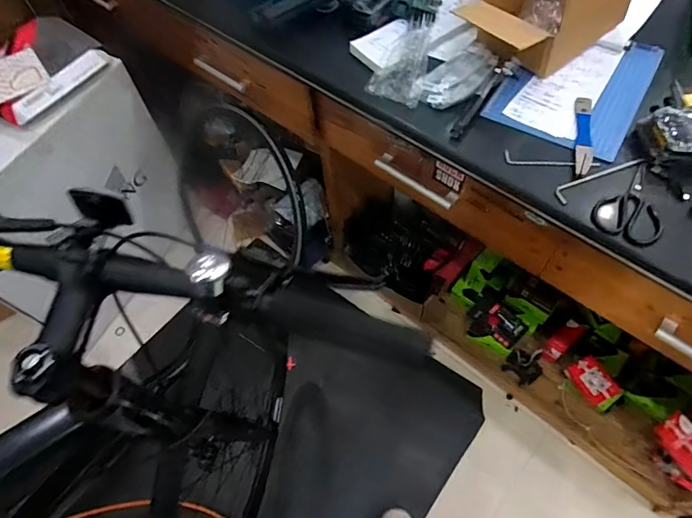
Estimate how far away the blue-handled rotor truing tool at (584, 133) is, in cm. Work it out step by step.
Edges: (583, 97), (583, 176)
Actual size across the view ≈ 12.9 cm
Size in the image = 176 − 97 = 79 px
Focal length ≈ 450 px
Depth = focal length × actual size / size in the image = 450 × 12.9 / 79 = 73.5 cm
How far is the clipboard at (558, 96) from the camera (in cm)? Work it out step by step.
Edges: (504, 80), (632, 126)
Actual size across the view ≈ 24.1 cm
Size in the image = √((632 − 504)² + (126 − 80)²) = 136 px
Depth = focal length × actual size / size in the image = 450 × 24.1 / 136 = 79.7 cm
